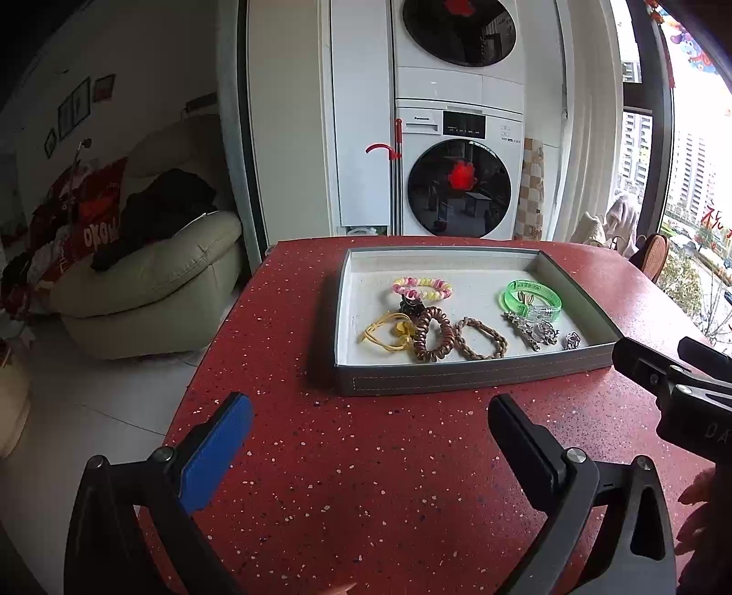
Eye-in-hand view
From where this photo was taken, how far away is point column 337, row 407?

21 cm.

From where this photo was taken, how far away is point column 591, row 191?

85 cm.

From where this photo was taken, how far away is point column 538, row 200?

118 cm.

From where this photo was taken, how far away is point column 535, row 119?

101 cm.

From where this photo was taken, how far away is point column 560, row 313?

29 cm.

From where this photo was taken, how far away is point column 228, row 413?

9 cm.

